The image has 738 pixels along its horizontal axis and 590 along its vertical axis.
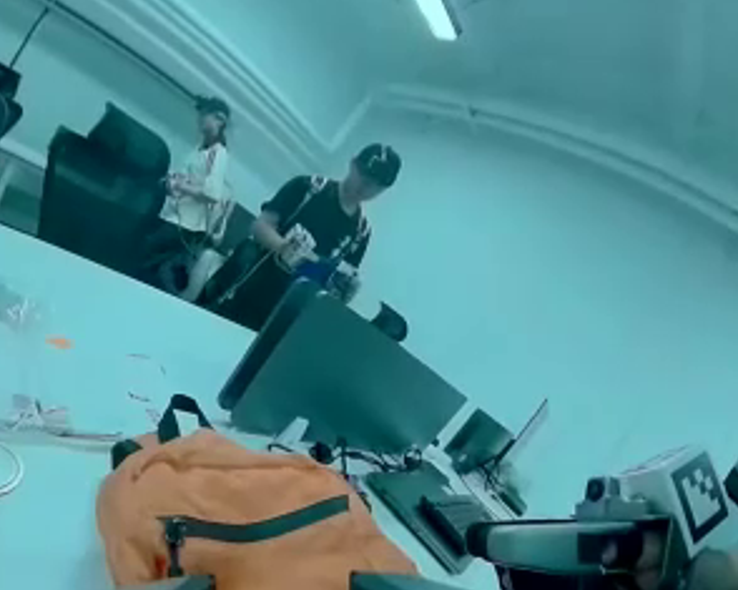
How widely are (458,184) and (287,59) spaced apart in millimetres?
1654

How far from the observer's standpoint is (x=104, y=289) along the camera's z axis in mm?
679

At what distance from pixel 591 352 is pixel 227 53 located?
3.04 m

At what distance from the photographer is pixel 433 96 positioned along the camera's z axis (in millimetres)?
3201

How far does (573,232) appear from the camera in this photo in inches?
97.59

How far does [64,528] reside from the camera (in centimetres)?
18.7

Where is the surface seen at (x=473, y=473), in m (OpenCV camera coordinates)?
(0.490, 0.765, 1.572)

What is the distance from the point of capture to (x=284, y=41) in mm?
2860

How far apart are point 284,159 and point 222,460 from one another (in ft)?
12.47

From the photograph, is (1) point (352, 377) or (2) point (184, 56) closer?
(1) point (352, 377)

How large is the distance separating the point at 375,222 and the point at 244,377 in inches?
107.68

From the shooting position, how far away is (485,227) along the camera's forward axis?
2740 millimetres

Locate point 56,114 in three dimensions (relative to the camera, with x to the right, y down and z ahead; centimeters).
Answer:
(-220.2, -151.9, 225.1)

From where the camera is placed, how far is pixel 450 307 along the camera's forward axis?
2607 millimetres

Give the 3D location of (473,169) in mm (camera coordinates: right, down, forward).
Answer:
(790, -955, 2967)

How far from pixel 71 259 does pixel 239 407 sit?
1.907 ft

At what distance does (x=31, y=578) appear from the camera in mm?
134

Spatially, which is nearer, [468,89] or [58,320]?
[58,320]

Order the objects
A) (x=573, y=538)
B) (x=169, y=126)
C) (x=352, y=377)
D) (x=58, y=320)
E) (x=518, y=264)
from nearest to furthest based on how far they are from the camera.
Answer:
(x=573, y=538) → (x=58, y=320) → (x=352, y=377) → (x=518, y=264) → (x=169, y=126)

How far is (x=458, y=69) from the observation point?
3148mm

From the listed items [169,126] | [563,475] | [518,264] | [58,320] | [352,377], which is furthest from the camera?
[169,126]

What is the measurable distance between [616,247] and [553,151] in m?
0.85

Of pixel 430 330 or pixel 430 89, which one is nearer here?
pixel 430 330
